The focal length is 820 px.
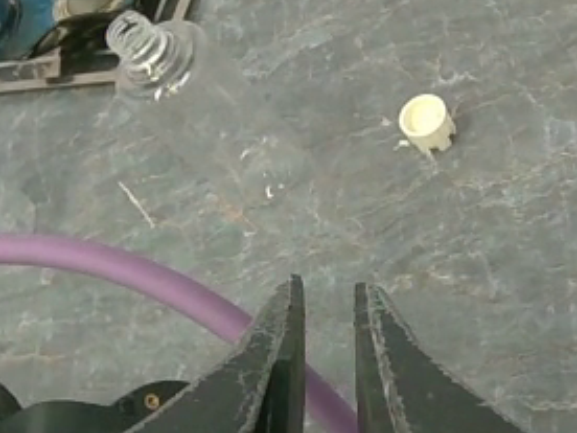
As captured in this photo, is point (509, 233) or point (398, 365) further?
point (509, 233)

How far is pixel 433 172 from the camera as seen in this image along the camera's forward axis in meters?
0.544

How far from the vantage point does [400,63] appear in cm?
60.0

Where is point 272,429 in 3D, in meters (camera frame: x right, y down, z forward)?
(-0.002, 0.024, 0.092)

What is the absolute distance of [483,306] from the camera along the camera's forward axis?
19.05 inches

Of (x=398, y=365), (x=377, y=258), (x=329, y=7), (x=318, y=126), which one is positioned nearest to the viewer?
(x=398, y=365)

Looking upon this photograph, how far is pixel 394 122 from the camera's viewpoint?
22.78 inches

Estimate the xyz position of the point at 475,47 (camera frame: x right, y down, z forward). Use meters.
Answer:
(0.134, -0.121, 0.573)

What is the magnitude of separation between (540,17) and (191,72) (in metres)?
0.248

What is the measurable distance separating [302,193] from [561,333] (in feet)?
0.705

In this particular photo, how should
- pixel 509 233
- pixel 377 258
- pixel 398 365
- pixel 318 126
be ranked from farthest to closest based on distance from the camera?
pixel 318 126, pixel 377 258, pixel 509 233, pixel 398 365

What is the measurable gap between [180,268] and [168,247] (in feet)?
0.082

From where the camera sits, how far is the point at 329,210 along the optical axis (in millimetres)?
572

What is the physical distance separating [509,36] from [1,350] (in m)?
0.461

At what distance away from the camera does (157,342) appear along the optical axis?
0.594 meters

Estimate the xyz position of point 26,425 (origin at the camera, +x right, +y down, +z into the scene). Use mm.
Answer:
(-69, 55, 222)

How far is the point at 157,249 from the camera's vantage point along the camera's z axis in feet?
2.083

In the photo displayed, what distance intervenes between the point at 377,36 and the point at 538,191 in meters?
0.196

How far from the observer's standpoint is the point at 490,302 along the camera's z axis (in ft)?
1.583

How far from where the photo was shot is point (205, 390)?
0.097m

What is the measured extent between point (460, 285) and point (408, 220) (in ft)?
0.203

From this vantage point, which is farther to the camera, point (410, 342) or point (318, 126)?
point (318, 126)
